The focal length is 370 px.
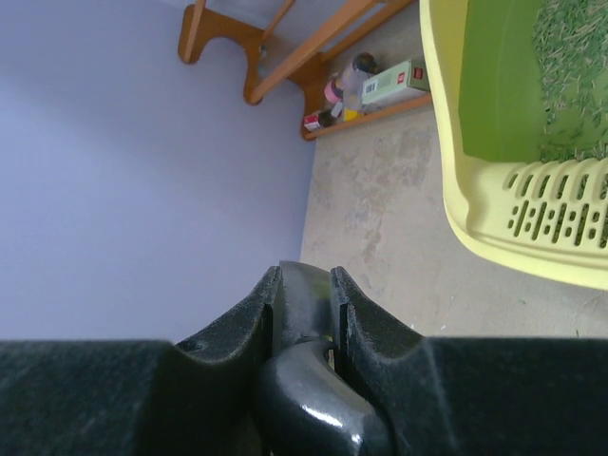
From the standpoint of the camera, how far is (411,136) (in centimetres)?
51.9

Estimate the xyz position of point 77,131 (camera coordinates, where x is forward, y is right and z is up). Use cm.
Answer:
(68.6, -43.3, 18.9)

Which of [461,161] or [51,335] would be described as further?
[51,335]

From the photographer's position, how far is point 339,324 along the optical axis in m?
0.088

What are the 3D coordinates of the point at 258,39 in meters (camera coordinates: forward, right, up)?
(0.732, -0.102, 0.383)

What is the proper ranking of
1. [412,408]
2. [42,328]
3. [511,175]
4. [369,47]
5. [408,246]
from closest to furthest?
[412,408] → [511,175] → [408,246] → [369,47] → [42,328]

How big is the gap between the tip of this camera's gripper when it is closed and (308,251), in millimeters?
658

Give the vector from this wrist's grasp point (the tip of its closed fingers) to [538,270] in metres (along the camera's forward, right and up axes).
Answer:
(0.092, 0.150, -0.009)

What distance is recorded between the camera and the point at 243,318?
0.302ft

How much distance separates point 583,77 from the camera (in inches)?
11.98

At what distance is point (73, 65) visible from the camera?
26.54 inches

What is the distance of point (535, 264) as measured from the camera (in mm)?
244

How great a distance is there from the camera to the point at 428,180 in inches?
18.75

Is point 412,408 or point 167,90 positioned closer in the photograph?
point 412,408

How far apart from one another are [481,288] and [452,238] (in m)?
0.068

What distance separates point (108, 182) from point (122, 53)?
0.247m

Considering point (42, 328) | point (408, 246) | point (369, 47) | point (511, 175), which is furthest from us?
point (42, 328)

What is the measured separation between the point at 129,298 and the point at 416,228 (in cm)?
58.5

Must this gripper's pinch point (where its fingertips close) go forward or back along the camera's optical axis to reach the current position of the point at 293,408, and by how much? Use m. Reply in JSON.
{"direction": "back", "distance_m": 0.090}

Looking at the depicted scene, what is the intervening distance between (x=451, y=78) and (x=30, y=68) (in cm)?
72.1

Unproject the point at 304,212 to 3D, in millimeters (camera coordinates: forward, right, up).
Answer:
(870, -14, 48)

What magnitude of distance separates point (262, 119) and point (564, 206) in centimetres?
68.2

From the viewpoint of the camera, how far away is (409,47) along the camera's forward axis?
1.767 ft

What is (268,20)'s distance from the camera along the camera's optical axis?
69.4 cm

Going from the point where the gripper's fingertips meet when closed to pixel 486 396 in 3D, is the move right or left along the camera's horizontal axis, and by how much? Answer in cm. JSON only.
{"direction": "right", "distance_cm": 1.6}

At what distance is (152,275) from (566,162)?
2.393 ft
